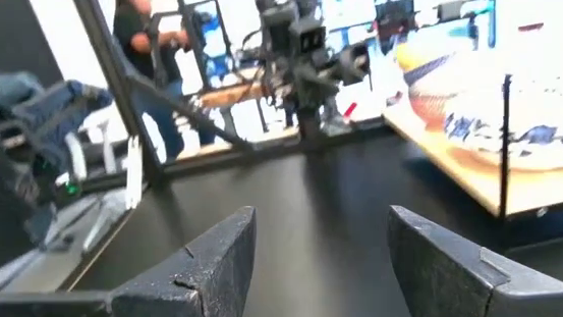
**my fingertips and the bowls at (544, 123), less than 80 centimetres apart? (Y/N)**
Y

